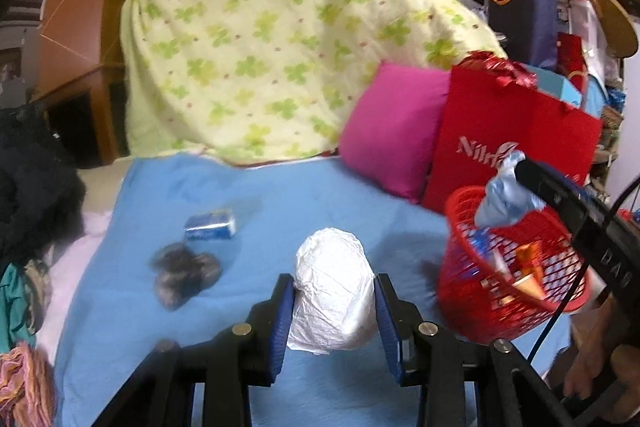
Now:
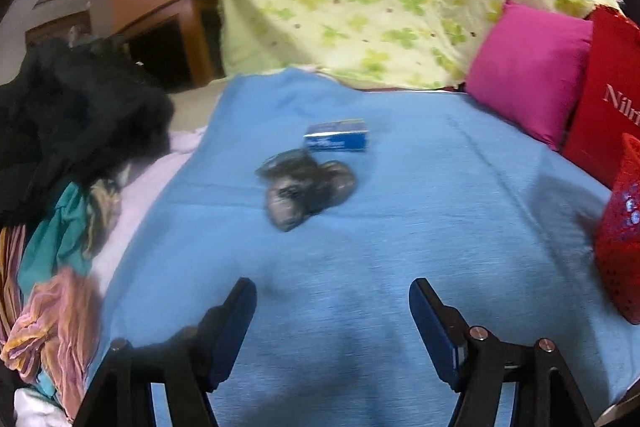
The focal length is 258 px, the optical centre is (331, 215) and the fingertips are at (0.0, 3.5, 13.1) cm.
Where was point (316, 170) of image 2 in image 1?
[189, 263]
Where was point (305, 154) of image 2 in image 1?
[184, 247]
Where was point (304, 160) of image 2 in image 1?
[183, 252]
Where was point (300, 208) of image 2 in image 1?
[178, 295]
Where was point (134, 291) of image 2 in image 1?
[75, 360]
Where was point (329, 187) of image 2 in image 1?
[199, 276]
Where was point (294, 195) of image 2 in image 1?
[173, 286]
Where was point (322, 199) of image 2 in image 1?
[195, 286]
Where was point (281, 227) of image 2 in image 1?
[168, 307]
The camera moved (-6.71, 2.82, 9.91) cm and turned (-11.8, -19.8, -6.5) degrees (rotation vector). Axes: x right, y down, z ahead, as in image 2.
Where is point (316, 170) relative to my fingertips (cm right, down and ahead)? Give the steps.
In image 1: (189, 263)
Lens distortion: too large to triangulate
Depth by eye ≈ 28.8 cm
Right of the camera = (x − centre x) × depth / focal length = (316 − 331) × 28.8 / 258 = -1.7 cm
Down from the camera = (y − centre y) × depth / focal length = (170 − 215) × 28.8 / 258 = -5.0 cm
From the fingertips = (right, down, depth) − fingertips = (-1.7, -5.0, 28.8) − (0.0, 3.5, 13.1) = (-1.7, -8.5, 15.7) cm
If I closed now, would that point be between the fingertips? no
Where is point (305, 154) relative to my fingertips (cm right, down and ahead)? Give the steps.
In image 1: (184, 247)
Lens distortion: too large to triangulate
Depth by eye ≈ 33.3 cm
Right of the camera = (x − centre x) × depth / focal length = (305 − 331) × 33.3 / 258 = -3.4 cm
Down from the camera = (y − centre y) × depth / focal length = (154 − 215) × 33.3 / 258 = -7.9 cm
From the fingertips = (right, down, depth) − fingertips = (-3.4, -7.9, 33.3) − (0.0, 3.5, 13.1) = (-3.4, -11.4, 20.2) cm
If I closed now, would that point be between the fingertips? no
